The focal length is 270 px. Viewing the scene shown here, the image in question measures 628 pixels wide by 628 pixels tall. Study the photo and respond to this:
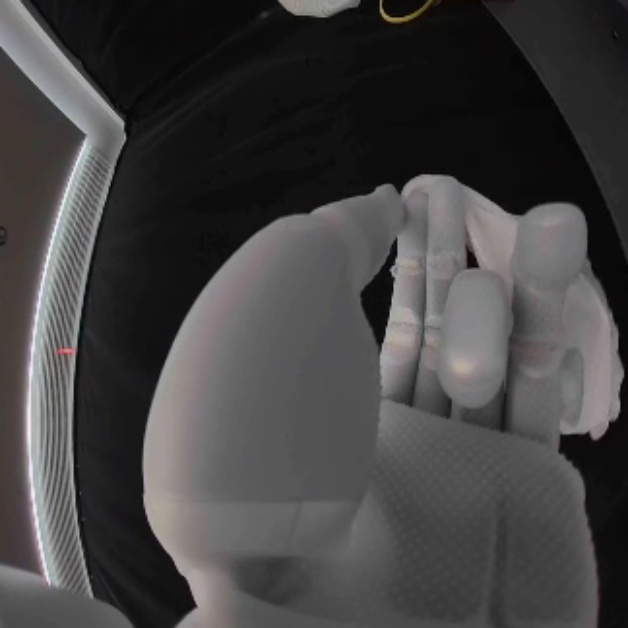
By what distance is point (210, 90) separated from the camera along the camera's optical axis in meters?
0.865

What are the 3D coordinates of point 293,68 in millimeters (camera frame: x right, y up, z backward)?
(-89, 630, -706)

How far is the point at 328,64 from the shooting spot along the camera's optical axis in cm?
65.3

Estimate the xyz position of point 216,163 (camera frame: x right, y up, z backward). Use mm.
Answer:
(-330, 381, -777)

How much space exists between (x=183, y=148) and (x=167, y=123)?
0.793 feet

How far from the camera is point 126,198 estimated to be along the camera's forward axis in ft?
3.303

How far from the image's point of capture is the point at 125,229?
971 millimetres

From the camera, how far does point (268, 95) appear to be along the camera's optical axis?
72.9cm

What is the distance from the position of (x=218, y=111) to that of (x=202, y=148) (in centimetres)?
12.7

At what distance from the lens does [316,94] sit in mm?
654

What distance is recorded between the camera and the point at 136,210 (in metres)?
0.951

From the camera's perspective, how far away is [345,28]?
651 millimetres

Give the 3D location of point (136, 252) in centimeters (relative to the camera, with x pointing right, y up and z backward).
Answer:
(-70.1, 17.2, -90.5)

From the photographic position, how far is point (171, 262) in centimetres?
80.5
